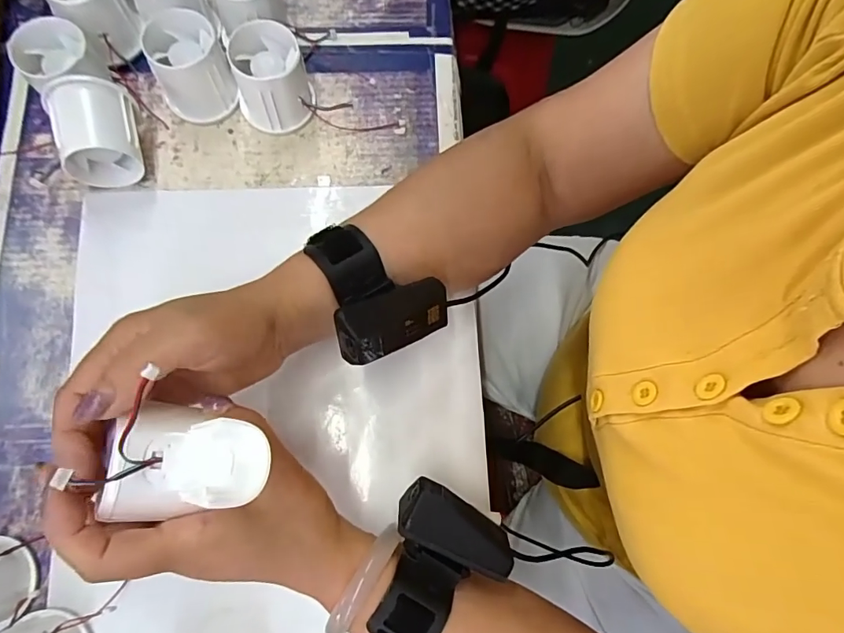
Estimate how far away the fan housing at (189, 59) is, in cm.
34.7
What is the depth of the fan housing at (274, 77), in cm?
34.7
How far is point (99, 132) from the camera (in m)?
0.304
